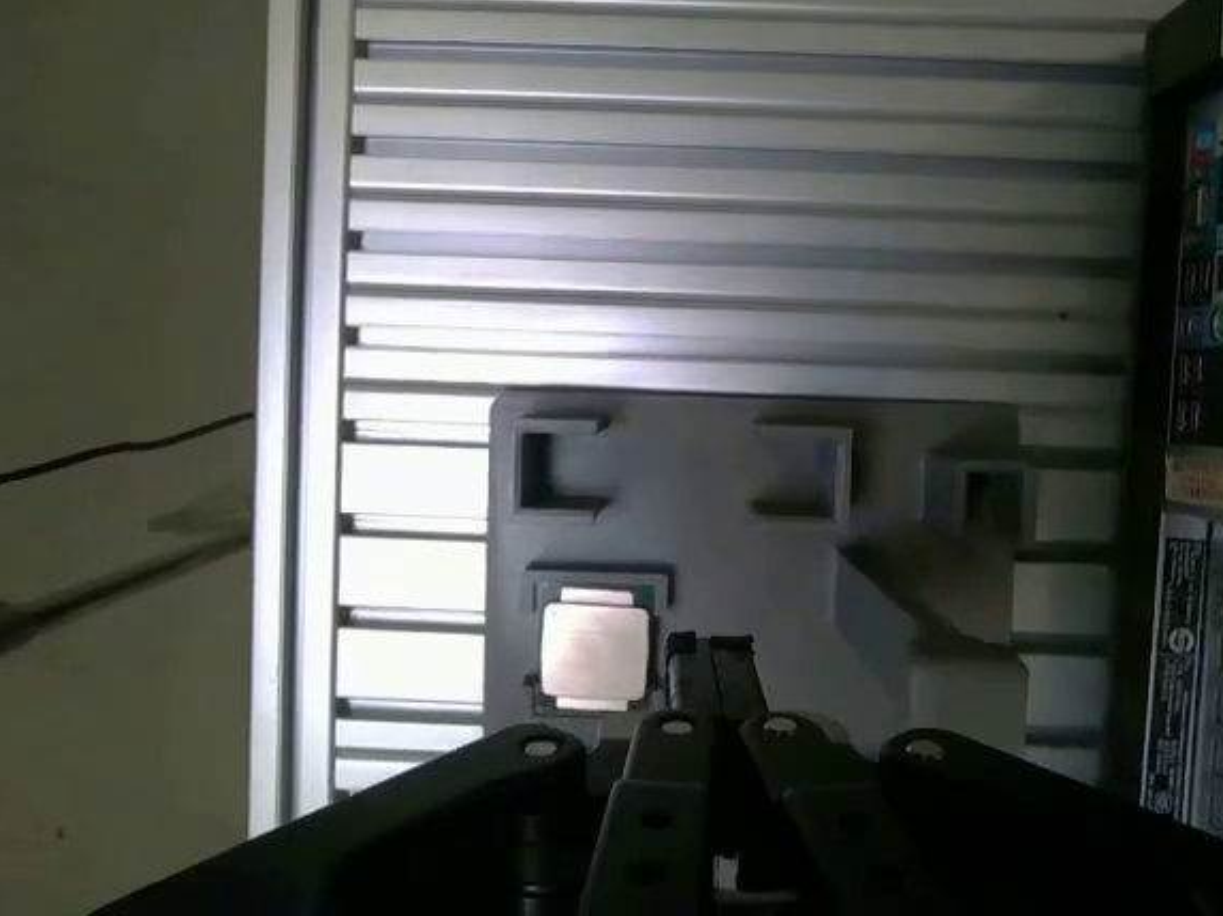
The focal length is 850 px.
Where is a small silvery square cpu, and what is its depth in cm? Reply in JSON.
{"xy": [596, 652], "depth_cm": 33.4}
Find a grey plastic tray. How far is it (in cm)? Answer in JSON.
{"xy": [675, 464], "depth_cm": 34.7}
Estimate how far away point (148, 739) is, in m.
1.209
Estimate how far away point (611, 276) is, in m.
0.350
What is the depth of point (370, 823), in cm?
9.0
